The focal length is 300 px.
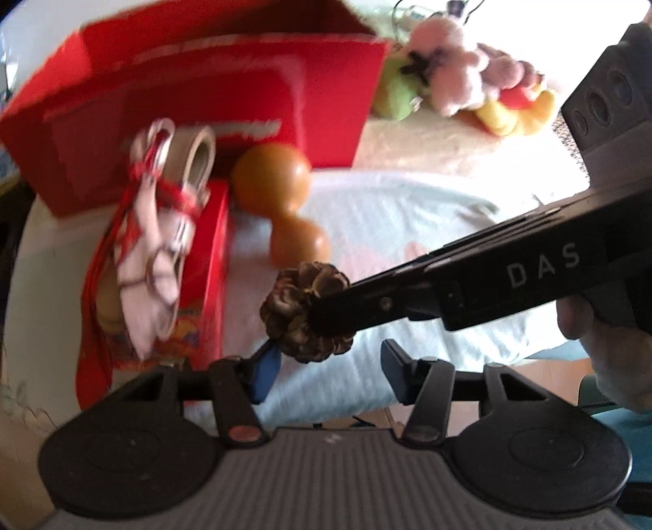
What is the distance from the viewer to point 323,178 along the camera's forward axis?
0.256 m

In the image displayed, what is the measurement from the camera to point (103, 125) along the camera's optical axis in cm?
14.4

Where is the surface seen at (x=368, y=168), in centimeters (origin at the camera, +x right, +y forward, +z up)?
(3.0, 27.6, 9.8)

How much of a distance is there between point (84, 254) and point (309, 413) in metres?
0.224

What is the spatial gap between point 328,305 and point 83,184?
229 mm

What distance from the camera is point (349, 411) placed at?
18.6 centimetres

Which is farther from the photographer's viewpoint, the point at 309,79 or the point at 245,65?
the point at 309,79

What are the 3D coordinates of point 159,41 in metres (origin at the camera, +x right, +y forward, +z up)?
(-0.204, 0.228, 0.265)

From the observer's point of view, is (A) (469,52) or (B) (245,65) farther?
(A) (469,52)

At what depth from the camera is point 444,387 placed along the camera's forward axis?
82mm

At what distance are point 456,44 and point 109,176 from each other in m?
0.354

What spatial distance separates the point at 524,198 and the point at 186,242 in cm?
35.1

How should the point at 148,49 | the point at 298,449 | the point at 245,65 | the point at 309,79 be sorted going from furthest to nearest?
the point at 148,49 → the point at 309,79 → the point at 245,65 → the point at 298,449

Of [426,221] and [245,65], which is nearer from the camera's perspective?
[245,65]

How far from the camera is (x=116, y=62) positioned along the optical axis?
0.731 feet

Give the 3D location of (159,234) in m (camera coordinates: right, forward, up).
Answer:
(-0.086, 0.130, 0.018)

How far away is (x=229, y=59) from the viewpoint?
14.2cm

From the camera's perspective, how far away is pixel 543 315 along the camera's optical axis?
0.784ft

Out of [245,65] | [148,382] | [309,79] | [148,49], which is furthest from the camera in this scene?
[148,49]

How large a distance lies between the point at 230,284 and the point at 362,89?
0.169 meters

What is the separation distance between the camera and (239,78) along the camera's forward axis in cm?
15.7

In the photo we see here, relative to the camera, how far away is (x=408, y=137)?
1.017ft

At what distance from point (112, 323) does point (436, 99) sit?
0.352m
